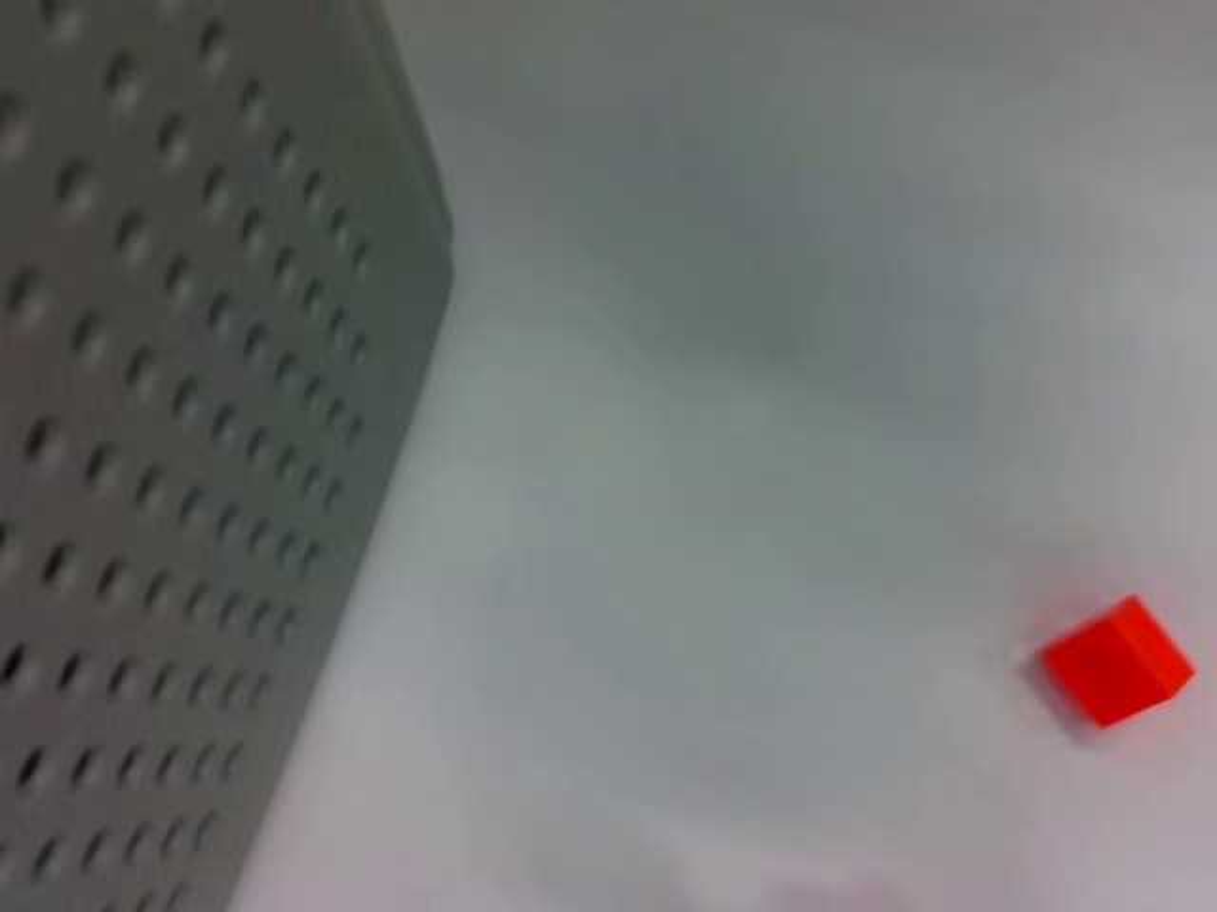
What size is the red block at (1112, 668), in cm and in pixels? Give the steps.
Physical size ≈ 1.8 cm
Edge pixels: (1069, 694), (1167, 636)
Apparent size = √((1167 − 1069)² + (694 − 636)²) = 114 px
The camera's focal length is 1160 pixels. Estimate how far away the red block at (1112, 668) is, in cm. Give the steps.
Depth = focal length × physical size ÷ apparent size = 1160 × 1.8 ÷ 114 = 18.3 cm
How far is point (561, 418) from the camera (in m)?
0.211
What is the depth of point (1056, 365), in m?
0.206
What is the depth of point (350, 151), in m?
0.147
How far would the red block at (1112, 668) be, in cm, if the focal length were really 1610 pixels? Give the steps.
Depth = focal length × physical size ÷ apparent size = 1610 × 1.8 ÷ 114 = 25.4 cm
